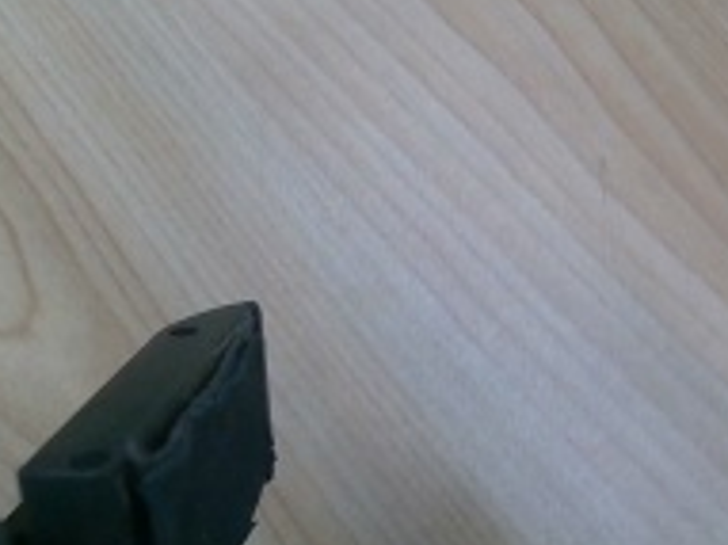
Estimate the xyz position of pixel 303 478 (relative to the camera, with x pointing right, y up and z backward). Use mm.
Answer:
(-9, -33, -137)

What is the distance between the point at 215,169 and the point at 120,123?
0.69 inches

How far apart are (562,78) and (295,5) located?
0.056m

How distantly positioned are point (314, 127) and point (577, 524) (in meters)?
0.086

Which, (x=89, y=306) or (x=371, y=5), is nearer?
(x=89, y=306)

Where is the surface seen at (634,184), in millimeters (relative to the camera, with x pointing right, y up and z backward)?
(56, 18, -166)

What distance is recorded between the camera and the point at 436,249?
0.504ft

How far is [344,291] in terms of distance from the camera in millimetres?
148

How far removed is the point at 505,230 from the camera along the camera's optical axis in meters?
0.158

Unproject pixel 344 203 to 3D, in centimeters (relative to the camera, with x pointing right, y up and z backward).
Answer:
(-0.3, 1.2, -15.3)

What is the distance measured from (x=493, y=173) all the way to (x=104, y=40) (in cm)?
7.4

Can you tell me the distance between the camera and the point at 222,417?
0.083 m

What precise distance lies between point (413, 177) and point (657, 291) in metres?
0.054

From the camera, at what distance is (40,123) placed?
0.148m

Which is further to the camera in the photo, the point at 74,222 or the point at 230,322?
the point at 74,222

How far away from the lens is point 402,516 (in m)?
0.137

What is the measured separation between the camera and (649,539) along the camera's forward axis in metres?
0.143

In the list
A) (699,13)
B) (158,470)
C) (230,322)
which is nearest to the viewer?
(158,470)

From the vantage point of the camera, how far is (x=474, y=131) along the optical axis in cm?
16.3

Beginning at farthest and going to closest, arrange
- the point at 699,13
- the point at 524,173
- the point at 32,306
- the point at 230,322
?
the point at 699,13 > the point at 524,173 > the point at 32,306 > the point at 230,322

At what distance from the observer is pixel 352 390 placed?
142mm

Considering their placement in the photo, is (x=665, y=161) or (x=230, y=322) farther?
(x=665, y=161)

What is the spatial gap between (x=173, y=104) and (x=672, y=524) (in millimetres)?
118
